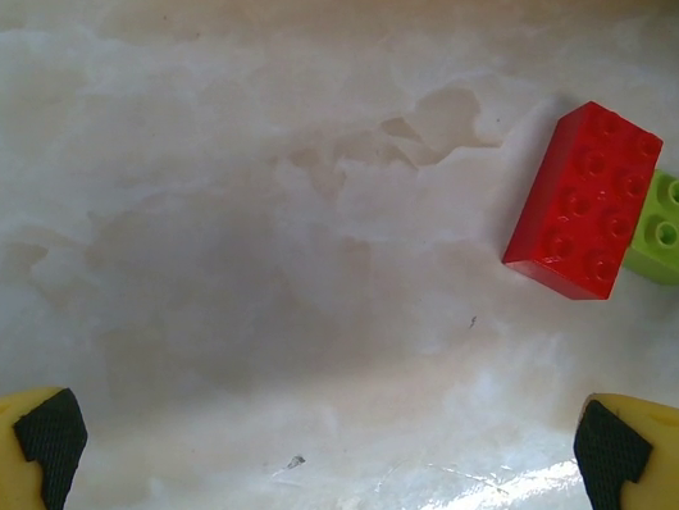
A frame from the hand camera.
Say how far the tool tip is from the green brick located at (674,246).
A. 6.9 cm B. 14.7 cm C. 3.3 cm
B
